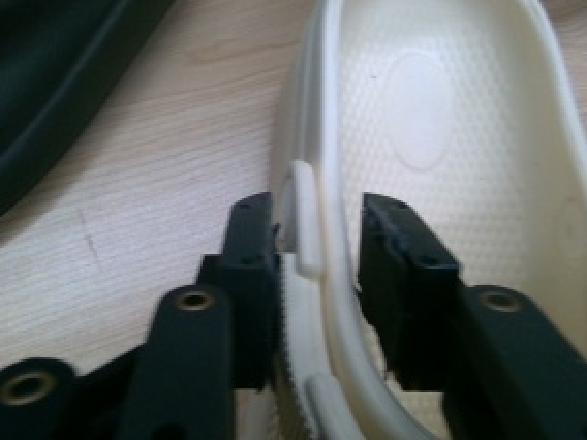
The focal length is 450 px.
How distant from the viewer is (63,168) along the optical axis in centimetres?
15.6

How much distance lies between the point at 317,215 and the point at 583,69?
169mm

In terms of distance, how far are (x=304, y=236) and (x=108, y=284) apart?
89 millimetres

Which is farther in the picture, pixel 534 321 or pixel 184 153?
pixel 184 153

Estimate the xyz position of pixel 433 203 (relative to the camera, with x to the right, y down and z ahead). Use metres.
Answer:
(0.048, -0.006, 0.158)

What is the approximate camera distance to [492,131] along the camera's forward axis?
0.157m

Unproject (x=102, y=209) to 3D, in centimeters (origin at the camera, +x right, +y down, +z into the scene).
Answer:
(-6.8, -0.4, 15.5)

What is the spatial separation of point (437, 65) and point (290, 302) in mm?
112

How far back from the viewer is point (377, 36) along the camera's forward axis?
15.2cm

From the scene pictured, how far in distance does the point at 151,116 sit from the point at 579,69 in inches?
7.13

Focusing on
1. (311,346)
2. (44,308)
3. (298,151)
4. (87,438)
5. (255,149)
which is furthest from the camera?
(255,149)

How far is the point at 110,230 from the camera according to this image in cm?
15.4

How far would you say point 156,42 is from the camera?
17.2 cm

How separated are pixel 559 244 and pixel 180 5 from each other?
0.160 meters

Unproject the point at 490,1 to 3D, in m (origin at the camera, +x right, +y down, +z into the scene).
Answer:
(0.065, -0.073, 0.152)

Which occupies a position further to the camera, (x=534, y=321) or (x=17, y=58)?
(x=17, y=58)

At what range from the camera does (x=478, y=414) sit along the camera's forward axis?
0.069 m

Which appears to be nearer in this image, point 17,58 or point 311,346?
point 311,346

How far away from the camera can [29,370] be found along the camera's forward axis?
6.0cm

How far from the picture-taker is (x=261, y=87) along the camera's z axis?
0.175 meters

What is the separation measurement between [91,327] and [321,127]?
101mm

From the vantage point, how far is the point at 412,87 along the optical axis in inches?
6.18

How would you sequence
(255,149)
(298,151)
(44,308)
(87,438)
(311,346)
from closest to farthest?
(87,438)
(311,346)
(298,151)
(44,308)
(255,149)
